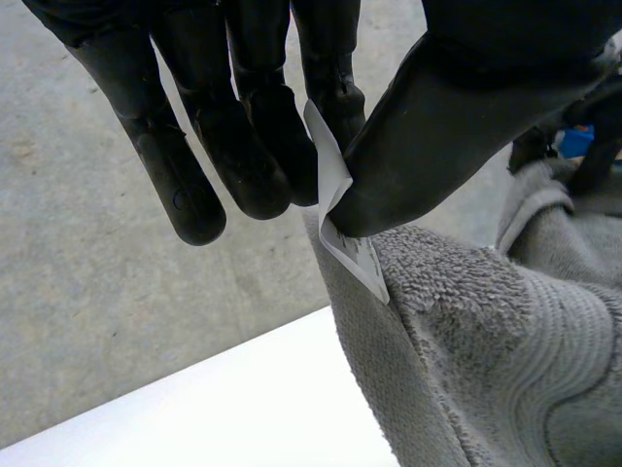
From the lens, the point at column 155, row 411 is about 54 cm away.
The estimated depth of the point at column 98, row 355 from the camera is 60 cm.
By my estimate, the point at column 112, row 283 is 62 cm from the camera.
Relative to the camera, the point at column 44, row 363 sits at a depth of 56 cm.
The camera depth at the point at column 88, row 372 is 59 cm.
